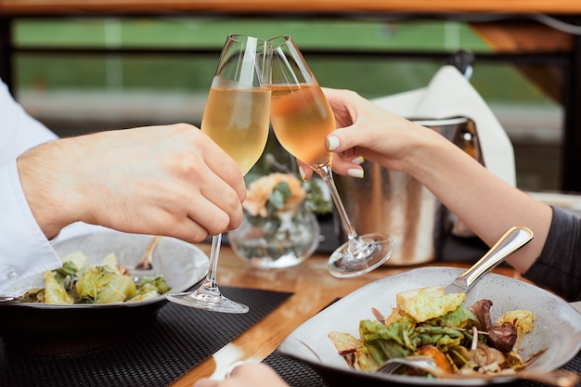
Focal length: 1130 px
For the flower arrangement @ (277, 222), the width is 0.1 m.
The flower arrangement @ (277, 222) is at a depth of 1.2 m.
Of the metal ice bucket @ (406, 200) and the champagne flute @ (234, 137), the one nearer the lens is the champagne flute.
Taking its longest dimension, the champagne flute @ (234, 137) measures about 0.2 m.
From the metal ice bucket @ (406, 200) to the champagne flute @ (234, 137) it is 0.3 m.
